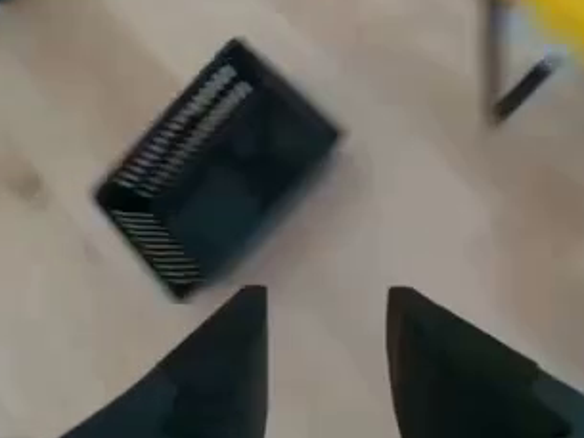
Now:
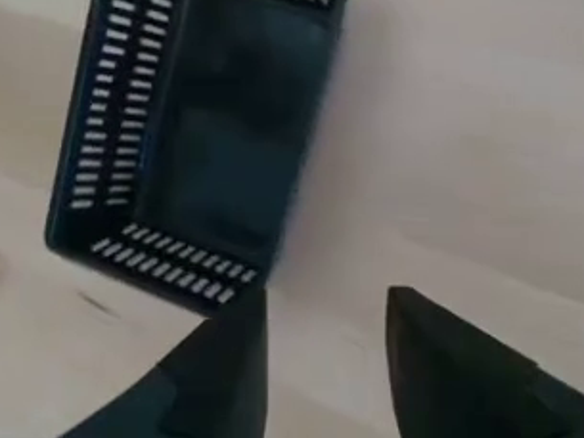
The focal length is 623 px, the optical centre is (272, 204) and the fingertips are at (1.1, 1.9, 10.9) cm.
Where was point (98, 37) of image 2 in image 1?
[188, 95]
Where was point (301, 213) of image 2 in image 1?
[249, 258]
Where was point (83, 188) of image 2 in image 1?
[131, 175]
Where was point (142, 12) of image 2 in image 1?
[225, 94]
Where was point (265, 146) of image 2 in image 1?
[249, 199]
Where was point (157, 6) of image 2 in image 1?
[235, 94]
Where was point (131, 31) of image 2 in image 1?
[211, 101]
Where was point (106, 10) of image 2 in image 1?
[201, 84]
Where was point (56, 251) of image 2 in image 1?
[91, 201]
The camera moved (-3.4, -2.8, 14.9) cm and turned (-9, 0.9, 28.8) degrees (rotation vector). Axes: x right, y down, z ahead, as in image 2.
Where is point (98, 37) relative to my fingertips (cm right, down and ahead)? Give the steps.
In image 1: (188, 95)
Lens distortion: small, but the point shifts too little to triangulate reliably
Depth by eye: about 28.3 cm
Right of the camera = (x - centre x) * depth / focal length = (98 - 272) * 28.3 / 623 = -7.9 cm
Down from the camera = (y - centre y) * depth / focal length = (37 - 204) * 28.3 / 623 = -7.6 cm
From the fingertips = (right, down, depth) - fingertips = (-7.9, -7.6, 28.3) - (1.1, 1.9, 10.9) = (-9.0, -9.5, 17.4) cm
Between the fingers? no
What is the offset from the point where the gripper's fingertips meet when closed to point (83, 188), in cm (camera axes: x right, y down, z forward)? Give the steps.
In image 1: (131, 175)
Lens distortion: small
With the camera's turn undone = (131, 175) rotated by (9, -0.9, -28.8) degrees = (99, 155)
Parallax in y = 155 - 188 = -33 px
Pixels from centre = 155 - 204 = -49 px
Depth = (focal length * move down - pixels from centre * move ahead) / parallax = (623 * (-2.8) - (-49) * 14.9) / (-33) = (-1744.4 - (-730.1)) / (-33) = -1014.3 / (-33) = 30.7 cm
Right of the camera = (x - centre x) * depth / focal length = (83 - 272) * 30.7 / 623 = -9.3 cm
Down from the camera = (y - centre y) * depth / focal length = (188 - 204) * 30.7 / 623 = -0.8 cm
From the fingertips = (right, down, depth) - fingertips = (-9.3, -0.8, 30.7) - (1.1, 1.9, 10.9) = (-10.4, -2.7, 19.8) cm
Between the fingers? no
